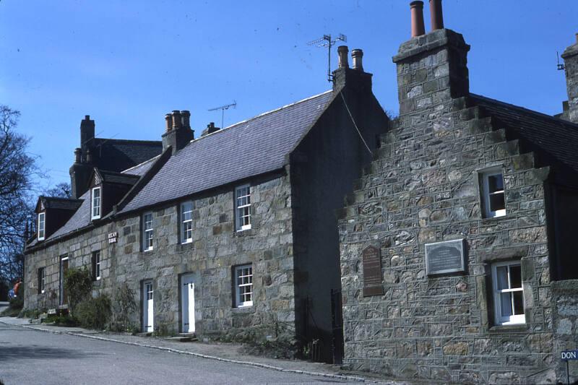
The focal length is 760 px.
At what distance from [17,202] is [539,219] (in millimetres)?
33682

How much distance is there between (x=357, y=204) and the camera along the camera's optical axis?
1820 cm

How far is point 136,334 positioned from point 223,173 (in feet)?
22.7

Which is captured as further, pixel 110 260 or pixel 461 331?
pixel 110 260

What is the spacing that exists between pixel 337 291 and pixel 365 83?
313 inches

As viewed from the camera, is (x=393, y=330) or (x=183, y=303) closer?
(x=393, y=330)

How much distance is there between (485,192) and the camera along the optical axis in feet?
52.3

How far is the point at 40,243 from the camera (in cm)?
3691

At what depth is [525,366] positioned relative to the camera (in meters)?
14.7

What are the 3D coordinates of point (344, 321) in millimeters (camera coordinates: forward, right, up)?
(18406, 1331, -3114)

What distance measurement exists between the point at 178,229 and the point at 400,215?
36.1 ft

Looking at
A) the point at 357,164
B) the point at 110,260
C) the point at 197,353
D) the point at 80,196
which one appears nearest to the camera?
the point at 197,353

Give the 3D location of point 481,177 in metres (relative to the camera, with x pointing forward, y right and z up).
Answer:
(15.95, 4.02, 0.32)

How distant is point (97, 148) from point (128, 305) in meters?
18.7

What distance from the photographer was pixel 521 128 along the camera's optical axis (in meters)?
18.5

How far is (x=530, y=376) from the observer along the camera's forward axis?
47.7ft

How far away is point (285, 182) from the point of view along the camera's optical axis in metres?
22.4

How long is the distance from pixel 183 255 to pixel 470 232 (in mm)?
12475

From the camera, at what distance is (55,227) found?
37.1 meters

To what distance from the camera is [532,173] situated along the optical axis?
1488 centimetres

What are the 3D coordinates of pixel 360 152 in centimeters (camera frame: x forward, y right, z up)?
(2508, 233, 133)

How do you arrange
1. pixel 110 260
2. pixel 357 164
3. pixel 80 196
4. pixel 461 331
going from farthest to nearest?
pixel 80 196 > pixel 110 260 > pixel 357 164 > pixel 461 331

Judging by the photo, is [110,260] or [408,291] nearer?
[408,291]
